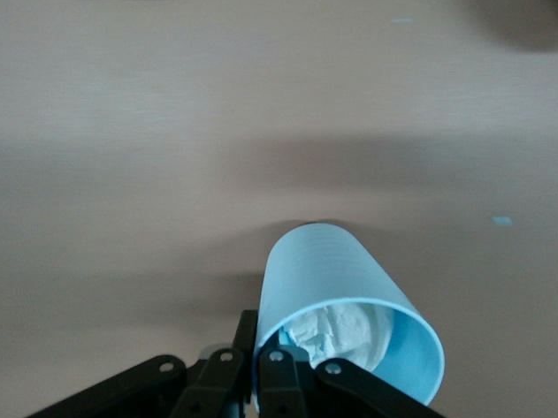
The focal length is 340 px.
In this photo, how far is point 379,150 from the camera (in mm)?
198

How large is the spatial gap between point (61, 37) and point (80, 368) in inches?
7.75

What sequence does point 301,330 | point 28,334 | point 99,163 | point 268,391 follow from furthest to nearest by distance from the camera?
point 28,334 → point 99,163 → point 301,330 → point 268,391

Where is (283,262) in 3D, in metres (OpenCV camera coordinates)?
(0.002, 0.027, 0.171)

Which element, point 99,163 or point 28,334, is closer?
point 99,163

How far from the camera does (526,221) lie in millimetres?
211

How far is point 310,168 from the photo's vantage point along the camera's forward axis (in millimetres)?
198

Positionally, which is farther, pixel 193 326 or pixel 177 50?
pixel 193 326

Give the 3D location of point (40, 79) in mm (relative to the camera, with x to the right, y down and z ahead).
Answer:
(-127, -68, 182)

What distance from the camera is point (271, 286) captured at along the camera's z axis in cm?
15.9

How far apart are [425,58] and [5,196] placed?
248 millimetres

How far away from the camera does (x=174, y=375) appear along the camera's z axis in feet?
0.350

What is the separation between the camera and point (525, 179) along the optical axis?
20.5cm

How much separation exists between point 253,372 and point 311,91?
0.143 metres

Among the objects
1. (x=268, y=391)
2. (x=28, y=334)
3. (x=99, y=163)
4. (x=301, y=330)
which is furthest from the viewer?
(x=28, y=334)

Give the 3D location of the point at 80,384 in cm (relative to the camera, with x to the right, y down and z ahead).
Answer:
(-13.0, 11.5, 22.1)

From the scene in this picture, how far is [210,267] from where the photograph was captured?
20.8cm

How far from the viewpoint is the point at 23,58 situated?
0.180m

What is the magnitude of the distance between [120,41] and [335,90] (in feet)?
0.383

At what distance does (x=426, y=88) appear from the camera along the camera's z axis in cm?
19.2

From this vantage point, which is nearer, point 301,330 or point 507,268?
point 301,330

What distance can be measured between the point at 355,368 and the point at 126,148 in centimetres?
16.1

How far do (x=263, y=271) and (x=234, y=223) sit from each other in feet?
0.115
